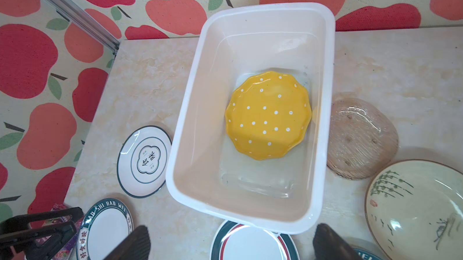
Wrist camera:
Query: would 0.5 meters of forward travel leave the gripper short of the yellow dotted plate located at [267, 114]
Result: No
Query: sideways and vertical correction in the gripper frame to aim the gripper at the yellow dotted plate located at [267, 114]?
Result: It's 0.088 meters right and 0.096 meters down in the gripper's frame.
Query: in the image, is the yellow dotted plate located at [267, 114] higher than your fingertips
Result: Yes.
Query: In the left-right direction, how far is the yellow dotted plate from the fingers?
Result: Looks like 0.088 meters right.
